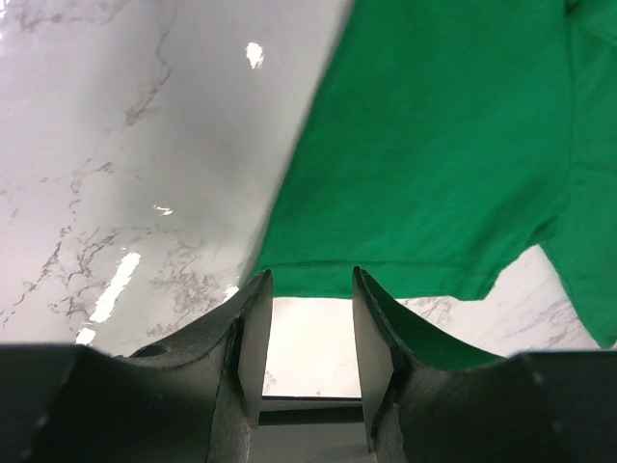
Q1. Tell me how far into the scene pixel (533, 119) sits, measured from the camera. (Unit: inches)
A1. 6.7 in.

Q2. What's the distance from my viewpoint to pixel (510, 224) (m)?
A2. 0.213 m.

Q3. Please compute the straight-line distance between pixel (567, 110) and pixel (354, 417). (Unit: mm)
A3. 279 mm.

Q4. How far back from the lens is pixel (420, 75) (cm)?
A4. 13.6 cm.

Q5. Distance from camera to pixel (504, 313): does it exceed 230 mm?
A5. Yes.

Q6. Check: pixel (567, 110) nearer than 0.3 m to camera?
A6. Yes.

